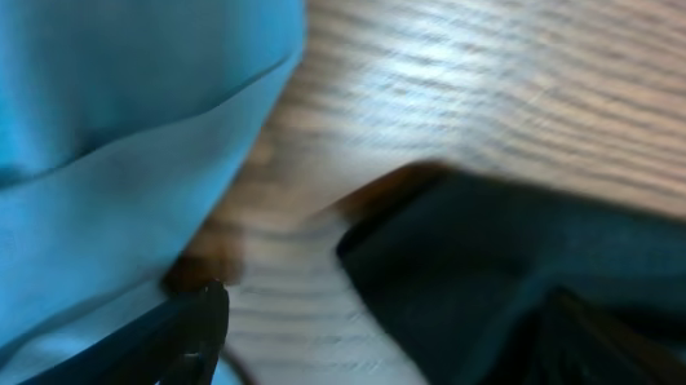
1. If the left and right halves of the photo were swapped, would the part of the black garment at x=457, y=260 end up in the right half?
No
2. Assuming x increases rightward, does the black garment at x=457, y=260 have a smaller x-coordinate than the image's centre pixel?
No
